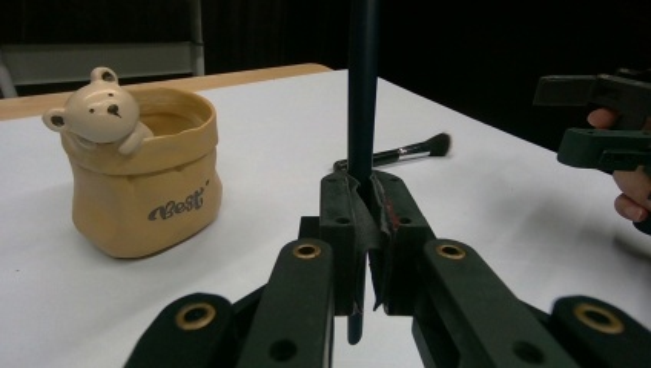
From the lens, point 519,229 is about 284 millimetres away.
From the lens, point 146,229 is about 183 millimetres away.
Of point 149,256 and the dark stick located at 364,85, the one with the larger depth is point 149,256.
